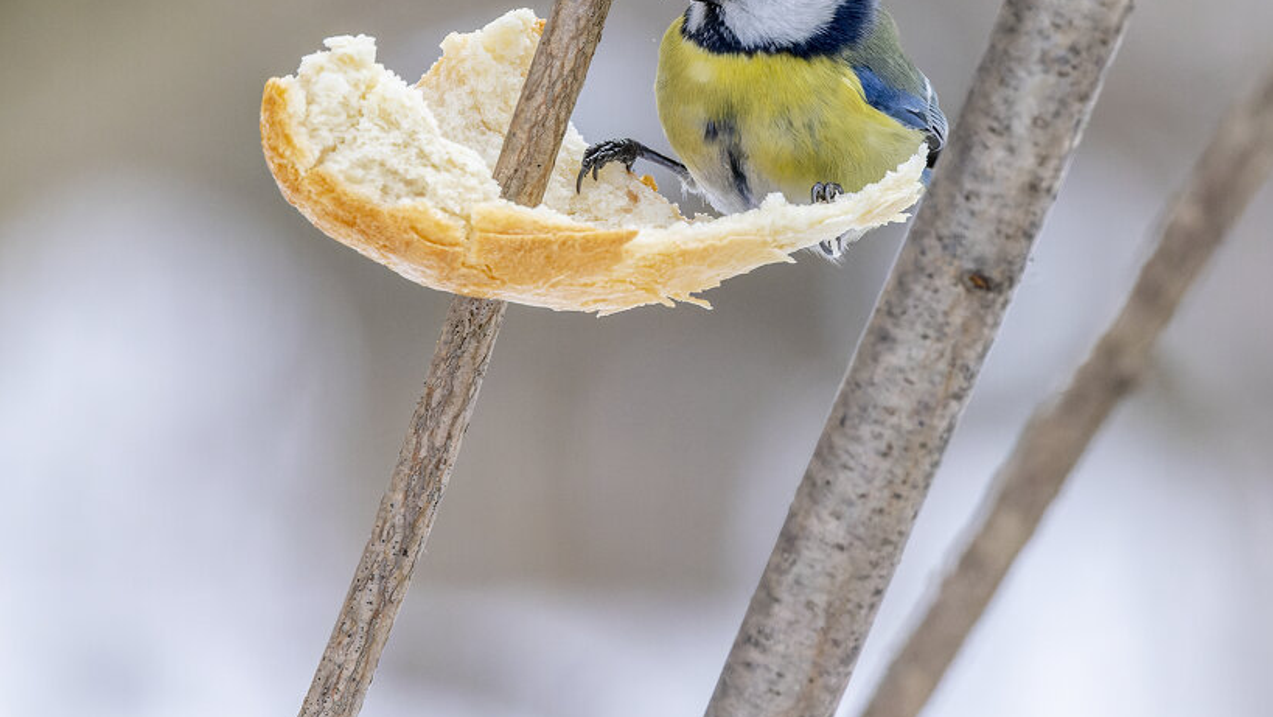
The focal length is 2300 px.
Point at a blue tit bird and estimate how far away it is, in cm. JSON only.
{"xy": [784, 75], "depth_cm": 33.0}
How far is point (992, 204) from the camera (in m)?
0.194
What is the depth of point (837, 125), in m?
0.327
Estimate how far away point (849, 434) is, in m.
0.196
